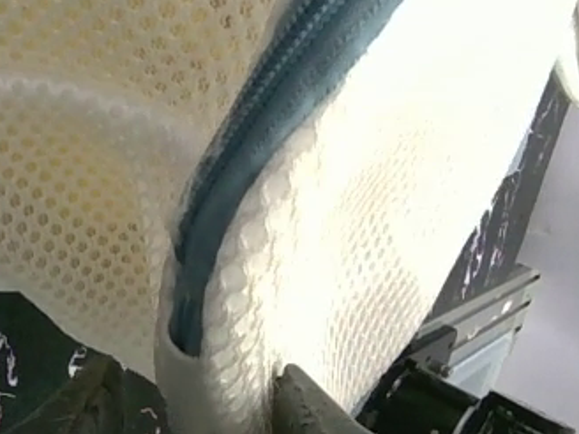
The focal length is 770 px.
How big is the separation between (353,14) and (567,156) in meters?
0.680

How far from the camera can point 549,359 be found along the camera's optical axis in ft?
2.538

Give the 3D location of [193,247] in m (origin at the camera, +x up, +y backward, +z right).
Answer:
(-0.004, -0.108, -0.014)

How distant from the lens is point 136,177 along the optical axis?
5.25 inches

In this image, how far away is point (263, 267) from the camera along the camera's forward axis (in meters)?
0.116

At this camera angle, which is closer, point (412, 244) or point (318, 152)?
point (318, 152)

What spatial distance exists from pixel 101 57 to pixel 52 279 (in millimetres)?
46

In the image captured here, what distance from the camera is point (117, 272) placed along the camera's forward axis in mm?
143

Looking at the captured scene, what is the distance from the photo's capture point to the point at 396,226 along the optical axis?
0.198m

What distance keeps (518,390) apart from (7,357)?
0.655 metres

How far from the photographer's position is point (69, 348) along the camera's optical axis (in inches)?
10.79

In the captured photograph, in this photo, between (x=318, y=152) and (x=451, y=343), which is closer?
(x=318, y=152)

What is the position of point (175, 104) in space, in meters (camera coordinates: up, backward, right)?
(0.018, -0.124, -0.019)

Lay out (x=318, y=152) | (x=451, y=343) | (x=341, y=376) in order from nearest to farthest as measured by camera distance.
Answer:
(x=318, y=152), (x=341, y=376), (x=451, y=343)

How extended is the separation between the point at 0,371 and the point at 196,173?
177mm

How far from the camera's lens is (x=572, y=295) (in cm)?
75.1

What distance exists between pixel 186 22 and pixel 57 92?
0.087 ft

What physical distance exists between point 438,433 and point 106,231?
425 millimetres

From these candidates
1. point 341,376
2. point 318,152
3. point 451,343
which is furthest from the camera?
point 451,343

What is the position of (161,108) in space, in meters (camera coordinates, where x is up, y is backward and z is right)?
(0.018, -0.125, -0.021)

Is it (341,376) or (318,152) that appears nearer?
(318,152)

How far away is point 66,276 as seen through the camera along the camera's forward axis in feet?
0.473

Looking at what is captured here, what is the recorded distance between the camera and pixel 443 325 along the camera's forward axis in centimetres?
62.1
